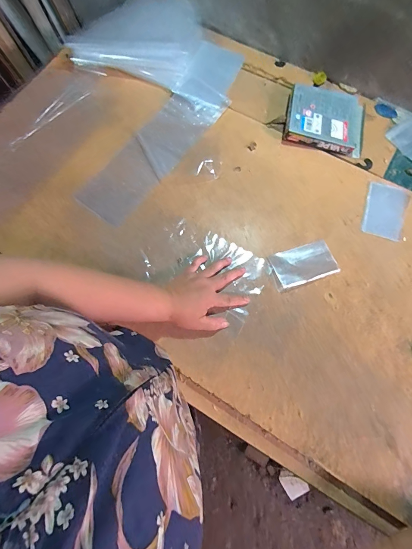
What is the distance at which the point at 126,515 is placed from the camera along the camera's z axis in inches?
7.72

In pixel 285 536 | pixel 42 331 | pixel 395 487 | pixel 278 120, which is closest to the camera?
pixel 42 331

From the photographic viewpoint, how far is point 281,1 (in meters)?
0.576

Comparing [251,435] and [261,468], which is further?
[261,468]

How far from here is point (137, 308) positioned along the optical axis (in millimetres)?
419

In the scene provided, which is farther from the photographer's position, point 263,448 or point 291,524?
point 291,524

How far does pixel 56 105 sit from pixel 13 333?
59.3cm

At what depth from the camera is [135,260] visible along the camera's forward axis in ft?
1.742

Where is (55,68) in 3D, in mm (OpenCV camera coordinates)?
(-344, -473, 621)

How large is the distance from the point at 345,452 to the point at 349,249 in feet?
1.038

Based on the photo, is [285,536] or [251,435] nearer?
[251,435]

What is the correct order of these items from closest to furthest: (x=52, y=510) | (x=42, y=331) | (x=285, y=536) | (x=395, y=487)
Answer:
(x=52, y=510)
(x=42, y=331)
(x=395, y=487)
(x=285, y=536)

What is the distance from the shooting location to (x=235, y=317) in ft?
1.682

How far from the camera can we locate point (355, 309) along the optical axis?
528mm

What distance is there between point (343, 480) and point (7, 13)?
1699 millimetres

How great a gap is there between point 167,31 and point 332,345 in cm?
69.8

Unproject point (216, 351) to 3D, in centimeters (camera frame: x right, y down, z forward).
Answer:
(1.5, 11.7, 49.9)

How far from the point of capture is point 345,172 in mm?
602

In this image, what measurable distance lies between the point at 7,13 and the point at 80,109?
2.999 feet

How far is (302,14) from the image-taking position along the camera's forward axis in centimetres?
57.9

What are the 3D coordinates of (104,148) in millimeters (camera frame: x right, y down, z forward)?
(-212, -265, 589)

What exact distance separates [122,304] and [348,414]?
370mm

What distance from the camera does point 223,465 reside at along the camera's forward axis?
114.2 cm
